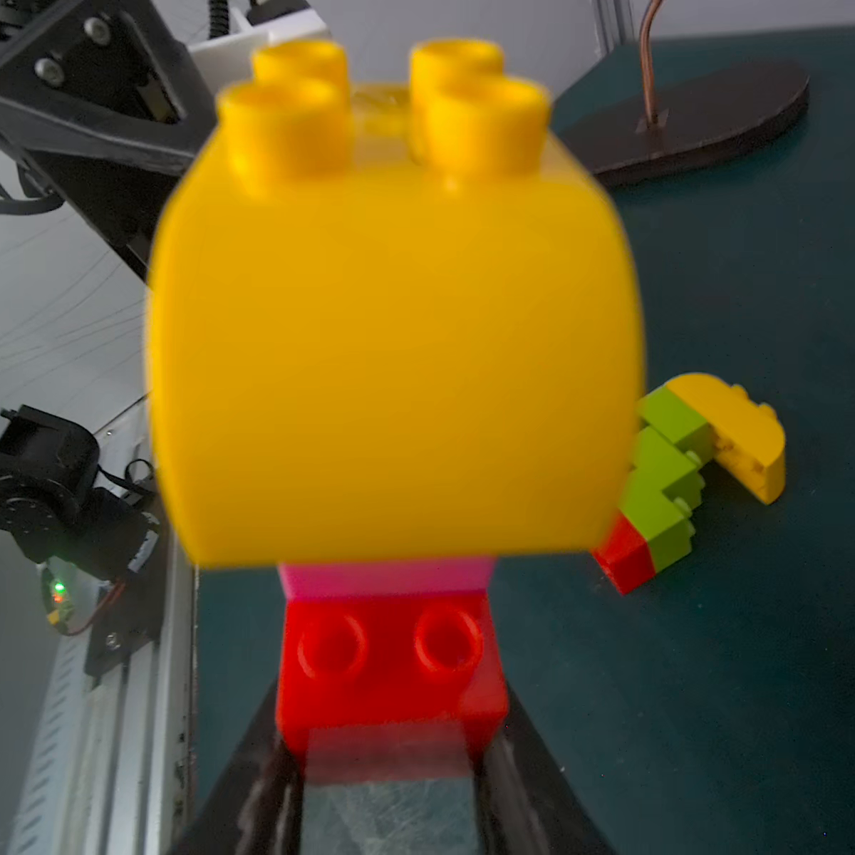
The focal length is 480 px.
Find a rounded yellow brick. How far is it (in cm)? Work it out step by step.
Pixel: (287, 120)
Edges: (223, 136), (349, 122)
Apparent span = √((349 - 223)² + (136 - 122)²) = 127 px
Physical span ≈ 1.3 cm
Distance from the camera = focal length × physical span / apparent span = 480 × 1.3 / 127 = 4.9 cm
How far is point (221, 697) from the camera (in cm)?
30.2
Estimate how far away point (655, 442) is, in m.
0.236
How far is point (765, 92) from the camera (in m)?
0.395
